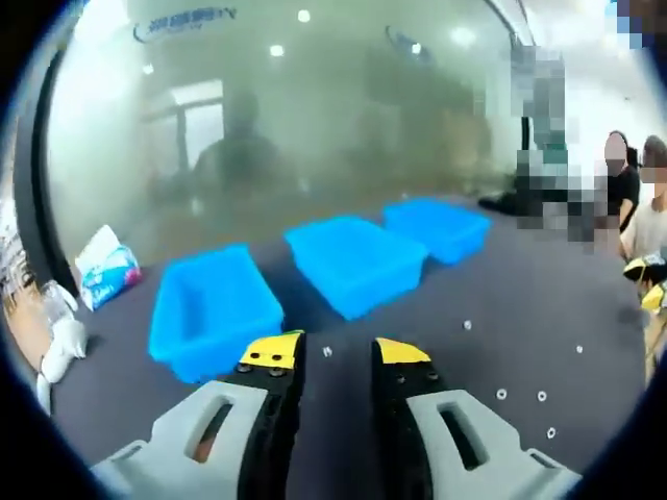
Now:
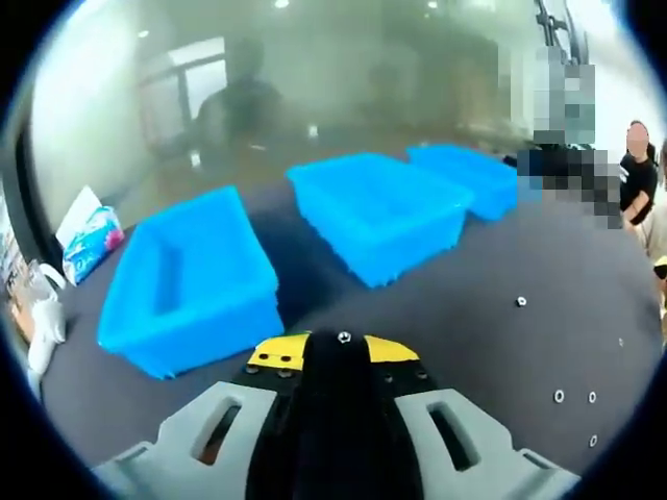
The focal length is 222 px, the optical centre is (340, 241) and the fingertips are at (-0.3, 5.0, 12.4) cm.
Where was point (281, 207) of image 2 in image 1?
[282, 262]
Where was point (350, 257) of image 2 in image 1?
[333, 300]
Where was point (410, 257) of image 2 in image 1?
[377, 298]
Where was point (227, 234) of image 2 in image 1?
[238, 281]
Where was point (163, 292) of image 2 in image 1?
[190, 321]
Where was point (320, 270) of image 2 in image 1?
[312, 308]
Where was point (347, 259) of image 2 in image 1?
[331, 301]
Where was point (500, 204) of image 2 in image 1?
[461, 249]
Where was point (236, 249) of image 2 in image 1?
[246, 293]
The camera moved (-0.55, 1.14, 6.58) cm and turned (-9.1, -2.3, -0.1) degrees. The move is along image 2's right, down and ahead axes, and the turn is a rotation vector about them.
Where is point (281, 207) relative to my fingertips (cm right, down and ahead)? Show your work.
Match in image 1: (282, 262)
Lens distortion: too large to triangulate
Estimated depth ~ 27.6 cm
Right of the camera ~ -7.5 cm
Down from the camera ~ -4.4 cm
From the fingertips = (right, down, depth) - fingertips = (-7.5, -4.4, 27.6) - (-0.3, 5.0, 12.4) = (-7.2, -9.4, 15.2) cm
Is that point where the fingertips would close? no
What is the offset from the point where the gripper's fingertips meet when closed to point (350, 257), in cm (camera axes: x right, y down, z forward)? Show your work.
Match in image 1: (333, 300)
Lens distortion: small
Corrected for the turn = (333, 300) rotated by (9.1, 2.3, 0.1) degrees = (342, 263)
Parallax in x = 342 - 350 = -8 px, too small to triangulate
Estimated depth ~ 16.9 cm
Right of the camera = (x - centre x) * depth / focal length = (350 - 340) * 16.9 / 222 = 0.8 cm
Down from the camera = (y - centre y) * depth / focal length = (257 - 241) * 16.9 / 222 = 1.2 cm
From the fingertips = (right, down, depth) - fingertips = (0.8, 1.2, 16.9) - (-0.3, 5.0, 12.4) = (1.1, -3.8, 4.5) cm
Is that point where the fingertips would close? no
